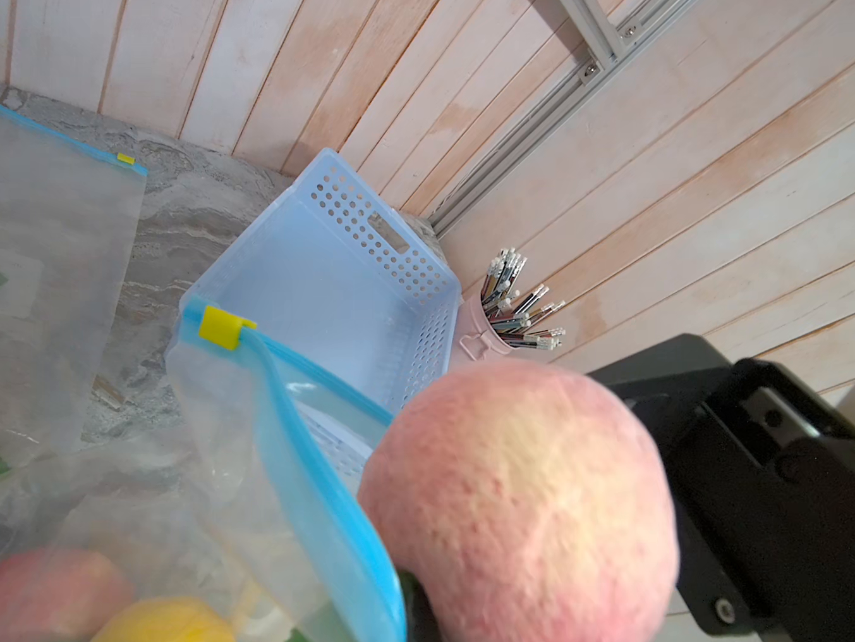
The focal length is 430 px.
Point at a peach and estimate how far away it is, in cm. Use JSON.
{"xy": [521, 536], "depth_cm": 7.5}
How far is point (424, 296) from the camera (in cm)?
61.7
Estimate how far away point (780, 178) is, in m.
0.521
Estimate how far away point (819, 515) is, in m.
0.114
